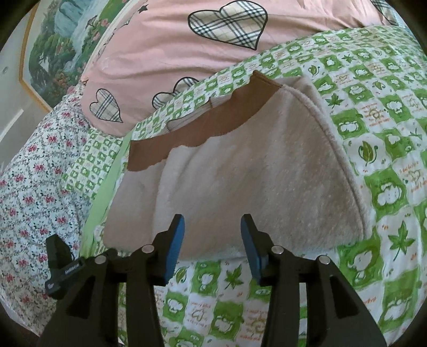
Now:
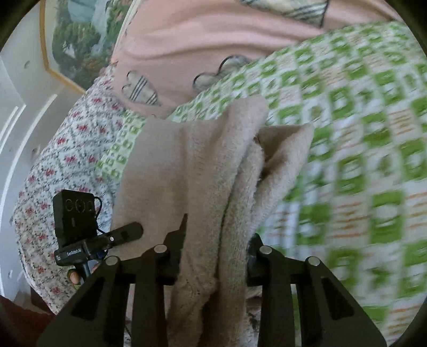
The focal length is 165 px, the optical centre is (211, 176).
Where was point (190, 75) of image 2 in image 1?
[150, 94]
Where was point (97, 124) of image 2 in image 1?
[65, 137]
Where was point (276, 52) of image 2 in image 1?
[218, 72]
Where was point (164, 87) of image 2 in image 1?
[127, 104]
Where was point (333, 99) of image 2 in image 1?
hidden
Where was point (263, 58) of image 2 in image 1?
[208, 77]
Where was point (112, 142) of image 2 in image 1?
[77, 156]
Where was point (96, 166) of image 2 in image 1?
[61, 178]
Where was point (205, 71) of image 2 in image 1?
[163, 90]
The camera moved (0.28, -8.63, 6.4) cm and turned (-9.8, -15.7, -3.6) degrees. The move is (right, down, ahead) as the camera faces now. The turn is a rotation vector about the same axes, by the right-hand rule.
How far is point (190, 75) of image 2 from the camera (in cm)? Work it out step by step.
Match in image 1: (150, 94)
Lens distortion: too large to triangulate
Depth by eye: about 39.8 cm
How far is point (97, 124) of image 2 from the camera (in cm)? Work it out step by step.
Match in image 1: (65, 137)
Lens distortion: too large to triangulate
Depth by eye: about 57.6 cm
